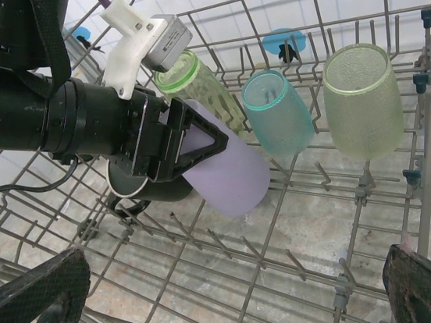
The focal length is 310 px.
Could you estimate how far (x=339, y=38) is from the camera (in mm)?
529

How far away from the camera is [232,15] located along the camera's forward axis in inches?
22.83

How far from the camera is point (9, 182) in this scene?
2.445 ft

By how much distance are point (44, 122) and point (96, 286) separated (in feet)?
1.11

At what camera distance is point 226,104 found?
41.4 cm

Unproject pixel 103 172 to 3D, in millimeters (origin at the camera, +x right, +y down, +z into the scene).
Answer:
(-231, 23, 643)

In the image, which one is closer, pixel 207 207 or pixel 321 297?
pixel 321 297

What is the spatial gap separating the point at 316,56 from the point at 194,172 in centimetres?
38.7

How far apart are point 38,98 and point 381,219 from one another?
0.34 meters

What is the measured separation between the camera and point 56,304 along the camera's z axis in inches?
3.33

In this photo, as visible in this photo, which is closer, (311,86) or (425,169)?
(425,169)

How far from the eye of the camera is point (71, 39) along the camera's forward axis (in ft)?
2.67

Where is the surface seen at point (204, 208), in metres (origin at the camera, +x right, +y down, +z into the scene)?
(-0.016, 0.070, 0.459)

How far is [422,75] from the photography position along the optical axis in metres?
0.26

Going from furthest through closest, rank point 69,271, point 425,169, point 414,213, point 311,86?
1. point 311,86
2. point 414,213
3. point 425,169
4. point 69,271

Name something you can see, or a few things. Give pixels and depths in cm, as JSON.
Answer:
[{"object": "black cup", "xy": [137, 190], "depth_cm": 37.5}]

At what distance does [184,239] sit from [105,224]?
0.20 metres

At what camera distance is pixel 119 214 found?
1.434 ft
